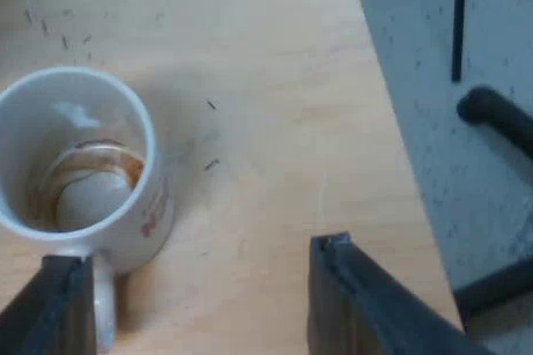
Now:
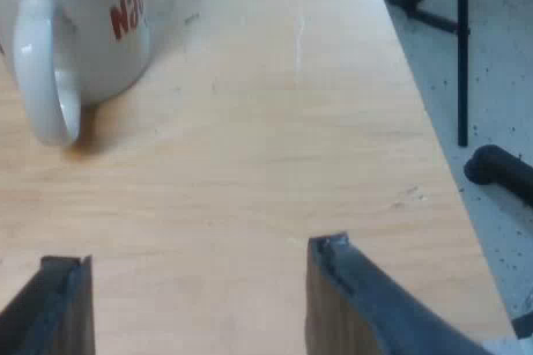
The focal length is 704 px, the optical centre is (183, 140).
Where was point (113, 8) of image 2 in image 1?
[144, 224]
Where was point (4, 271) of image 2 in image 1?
out of view
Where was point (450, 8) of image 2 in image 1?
out of view
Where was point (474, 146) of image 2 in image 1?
[467, 82]
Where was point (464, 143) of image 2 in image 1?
[457, 79]
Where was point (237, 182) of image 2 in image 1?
out of view
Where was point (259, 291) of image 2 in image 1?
out of view
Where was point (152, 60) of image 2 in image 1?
[176, 217]
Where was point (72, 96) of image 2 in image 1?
[106, 295]
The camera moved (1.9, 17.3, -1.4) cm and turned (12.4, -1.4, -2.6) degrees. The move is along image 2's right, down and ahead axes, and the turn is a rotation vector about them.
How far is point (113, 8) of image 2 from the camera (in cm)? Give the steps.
In image 1: (144, 224)
Lens distortion: small
Without the rotation = (144, 224) rotated by (-12.4, 1.4, 2.6) degrees = (152, 383)
Shift in y = 383 - 8 = 375 px
Pixels from centre = 383 - 140 = 243 px
Depth = (focal length * move down - pixels from centre * move ahead) / shift = (704 * 17.3 - 243 * (-1.4)) / 375 = (12179.2 - (-340.2)) / 375 = 12519.4 / 375 = 33.4 cm
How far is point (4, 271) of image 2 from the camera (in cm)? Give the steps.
In image 1: out of view, so can't triangulate
Estimated depth ~ 32.6 cm
